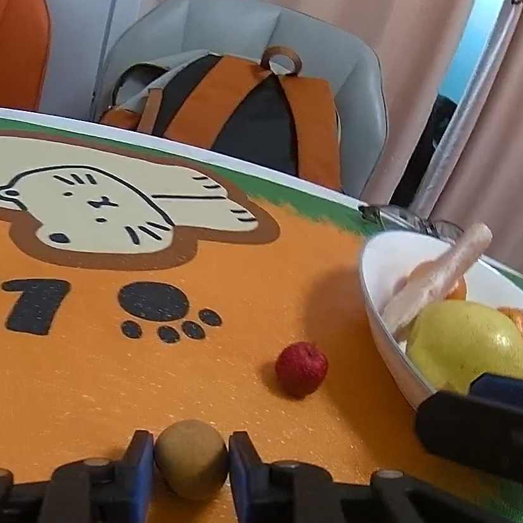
Does the small tan-brown round fruit seen at (192,458) have a width smaller than 0.01 m?
No
Left or right: which way does the backpack seen at (230,105) travel to reach the white plate seen at (392,253) in this shot?
Right
Which way along the image's horizontal axis does the small tan-brown round fruit seen at (192,458) need to go to meet the white plate seen at (392,253)? Reply with left or right.
Right
is the small tan-brown round fruit seen at (192,458) down or up from the backpack seen at (230,105) in the photo? one word answer
Down
Up or down in the image: which way must the small tan-brown round fruit seen at (192,458) move to reach the white plate seen at (392,253)?
Up
Does moving the white plate seen at (392,253) to where the backpack seen at (230,105) is mean moving it farther from the camera or closer to the camera?
Farther
Is the small tan-brown round fruit seen at (192,458) a place that the backpack seen at (230,105) reaches by moving closer to the camera or farther from the camera?
Closer
